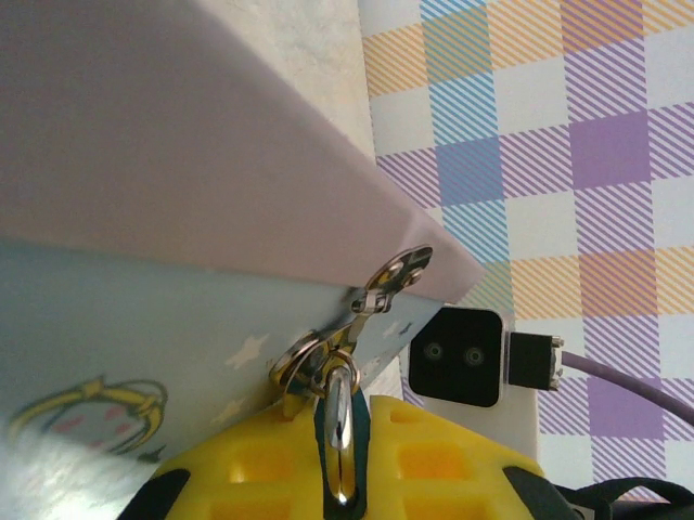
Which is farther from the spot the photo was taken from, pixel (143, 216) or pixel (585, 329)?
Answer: pixel (585, 329)
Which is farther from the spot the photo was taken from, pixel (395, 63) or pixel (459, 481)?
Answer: pixel (395, 63)
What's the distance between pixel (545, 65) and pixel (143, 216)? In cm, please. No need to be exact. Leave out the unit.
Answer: 65
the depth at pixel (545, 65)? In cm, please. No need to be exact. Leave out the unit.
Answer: 56
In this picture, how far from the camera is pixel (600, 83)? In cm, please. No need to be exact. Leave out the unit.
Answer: 54
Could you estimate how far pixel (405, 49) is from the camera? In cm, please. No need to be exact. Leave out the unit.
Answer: 62
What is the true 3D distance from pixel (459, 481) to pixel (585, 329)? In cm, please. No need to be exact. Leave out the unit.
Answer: 62
